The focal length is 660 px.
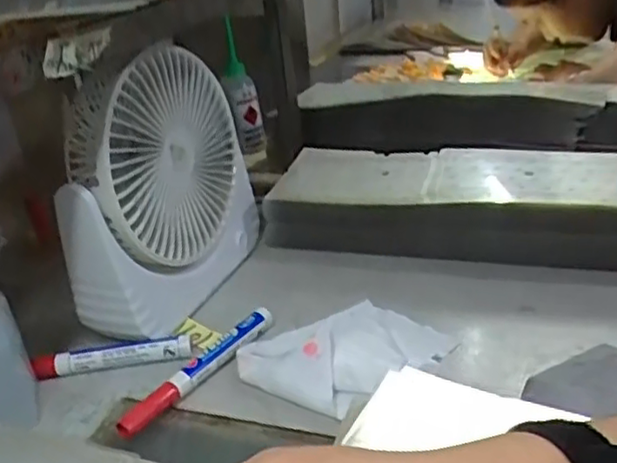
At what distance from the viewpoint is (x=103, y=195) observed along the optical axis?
1.464 feet

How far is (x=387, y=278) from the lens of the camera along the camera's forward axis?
563 millimetres

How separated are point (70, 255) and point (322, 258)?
0.760 feet

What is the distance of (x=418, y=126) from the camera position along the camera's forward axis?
75.5cm

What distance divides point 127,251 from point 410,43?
1.306 meters

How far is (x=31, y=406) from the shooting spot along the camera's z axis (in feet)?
1.441

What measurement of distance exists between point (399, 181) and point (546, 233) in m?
0.133

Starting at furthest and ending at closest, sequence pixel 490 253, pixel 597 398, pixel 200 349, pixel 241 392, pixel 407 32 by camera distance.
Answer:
pixel 407 32 > pixel 490 253 > pixel 200 349 > pixel 241 392 > pixel 597 398

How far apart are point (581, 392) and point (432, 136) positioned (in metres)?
0.430

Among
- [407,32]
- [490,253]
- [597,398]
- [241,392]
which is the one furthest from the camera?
[407,32]

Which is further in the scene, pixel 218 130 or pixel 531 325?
pixel 218 130

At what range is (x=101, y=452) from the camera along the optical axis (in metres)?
0.362

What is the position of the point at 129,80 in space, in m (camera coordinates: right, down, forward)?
(-0.123, -0.104, 0.454)

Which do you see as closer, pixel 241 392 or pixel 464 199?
pixel 241 392

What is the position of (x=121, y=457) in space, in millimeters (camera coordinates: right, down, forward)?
(-103, 124, 363)

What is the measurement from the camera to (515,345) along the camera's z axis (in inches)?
18.13

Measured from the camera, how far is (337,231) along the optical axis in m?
0.602

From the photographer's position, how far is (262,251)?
62.5cm

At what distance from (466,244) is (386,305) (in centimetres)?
9.5

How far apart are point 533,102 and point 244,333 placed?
0.397m

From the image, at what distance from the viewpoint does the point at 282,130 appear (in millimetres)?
739

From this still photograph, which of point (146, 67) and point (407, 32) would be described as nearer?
point (146, 67)

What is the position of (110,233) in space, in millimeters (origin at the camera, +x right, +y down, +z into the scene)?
(-137, 2, 458)
